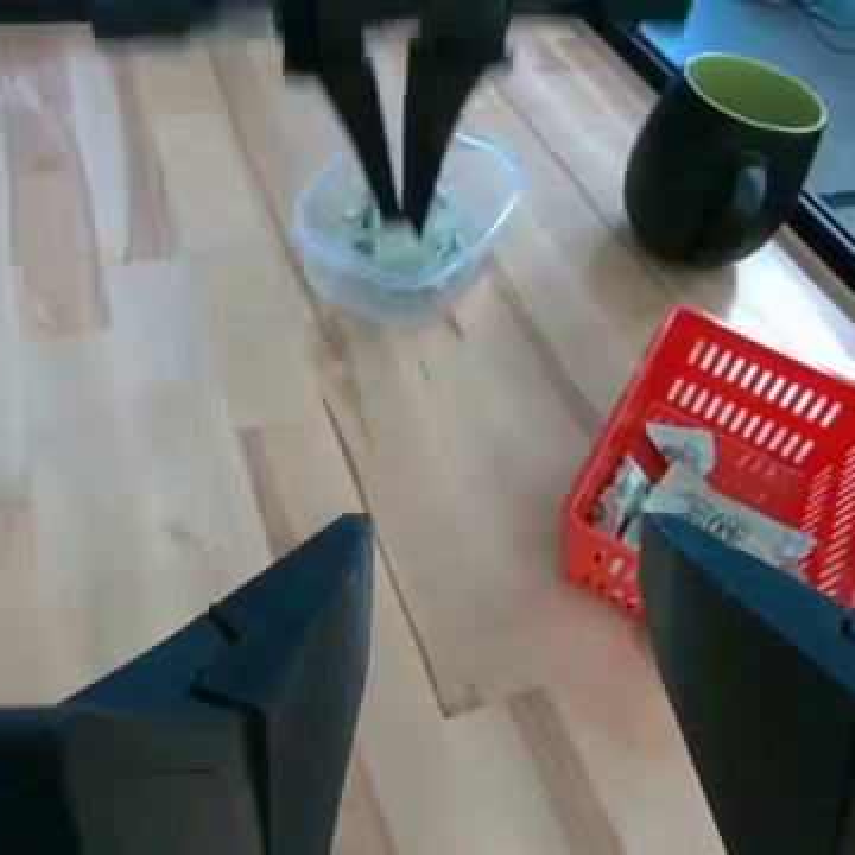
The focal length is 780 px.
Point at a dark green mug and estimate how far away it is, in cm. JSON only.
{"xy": [723, 155], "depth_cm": 42.2}
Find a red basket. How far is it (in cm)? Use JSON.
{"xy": [801, 426], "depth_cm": 38.2}
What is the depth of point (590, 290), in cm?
46.6
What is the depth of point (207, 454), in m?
0.349
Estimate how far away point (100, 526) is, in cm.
31.8
